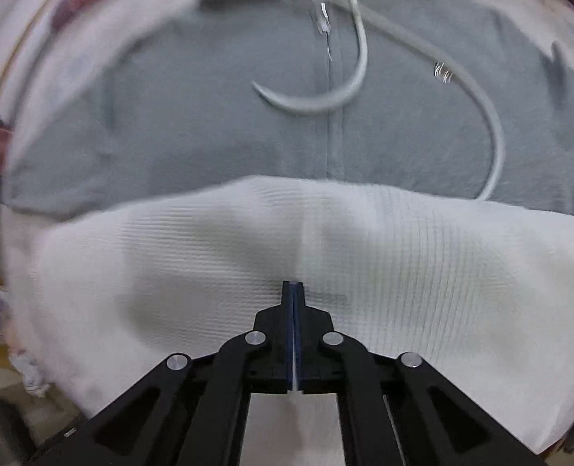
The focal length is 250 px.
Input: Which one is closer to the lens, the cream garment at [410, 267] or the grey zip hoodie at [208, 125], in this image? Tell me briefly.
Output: Looks like the cream garment.
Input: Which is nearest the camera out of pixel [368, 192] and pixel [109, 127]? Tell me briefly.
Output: Pixel [368, 192], I think.
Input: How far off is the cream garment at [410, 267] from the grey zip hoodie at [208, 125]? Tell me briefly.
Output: About 15.6 cm, straight-line.
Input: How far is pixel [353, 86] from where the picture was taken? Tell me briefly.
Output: About 13.6 cm from the camera.
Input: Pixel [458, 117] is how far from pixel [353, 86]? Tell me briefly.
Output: Roughly 7.3 cm in a straight line.
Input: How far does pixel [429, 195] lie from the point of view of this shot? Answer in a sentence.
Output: It's roughly 12.9 cm from the lens.
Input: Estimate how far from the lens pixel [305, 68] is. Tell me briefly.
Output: Depth: 14.0 cm.
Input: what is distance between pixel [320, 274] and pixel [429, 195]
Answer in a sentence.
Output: That's roughly 7.9 cm.
